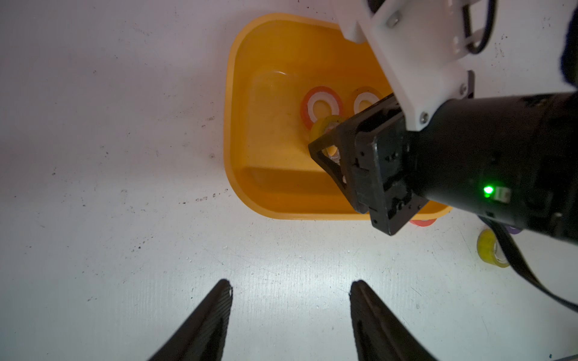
In the end effector's own frame, reaching the shallow yellow-orange plastic tray at x=292, y=53 takes a move of 3 mm to the right, 101 mm up and 184 mm forward.
